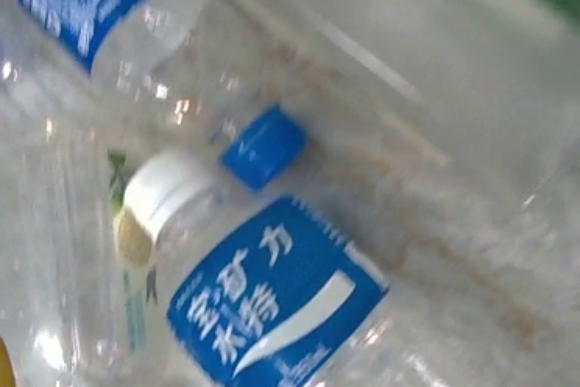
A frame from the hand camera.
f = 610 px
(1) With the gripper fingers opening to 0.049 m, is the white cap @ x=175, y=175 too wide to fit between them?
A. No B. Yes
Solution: A. No
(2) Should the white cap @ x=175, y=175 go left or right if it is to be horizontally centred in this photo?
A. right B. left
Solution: A. right
